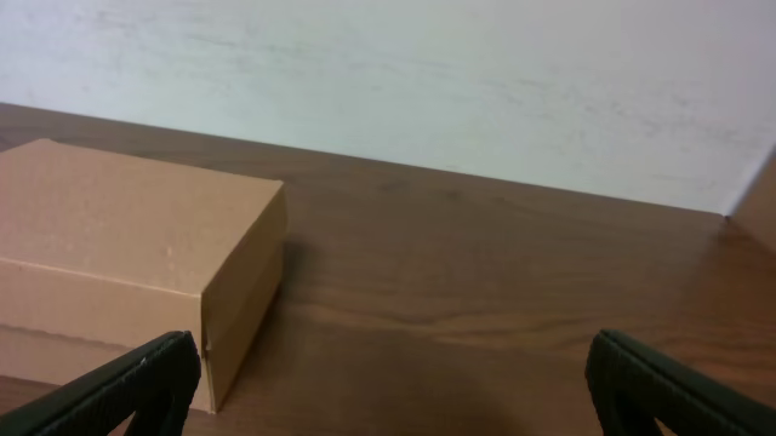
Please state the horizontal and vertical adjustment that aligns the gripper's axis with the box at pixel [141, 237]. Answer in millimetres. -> Move 136 mm to the left and 30 mm down.
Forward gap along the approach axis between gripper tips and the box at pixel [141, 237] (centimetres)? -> Looks like 11.9 cm.
